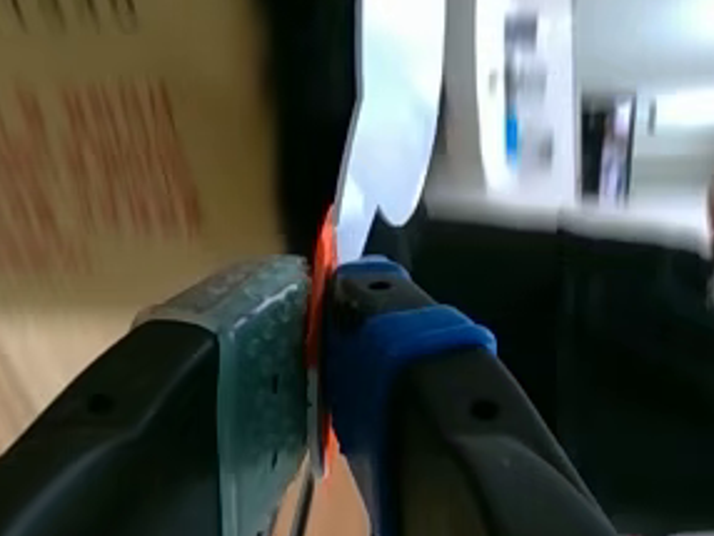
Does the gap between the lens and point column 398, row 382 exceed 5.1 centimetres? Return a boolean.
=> True
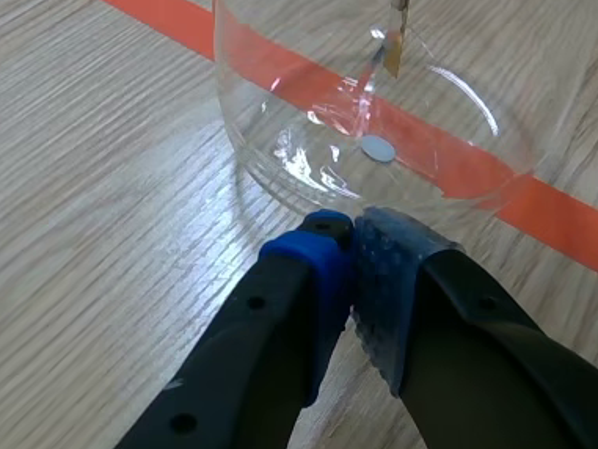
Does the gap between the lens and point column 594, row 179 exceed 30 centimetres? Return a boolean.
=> False
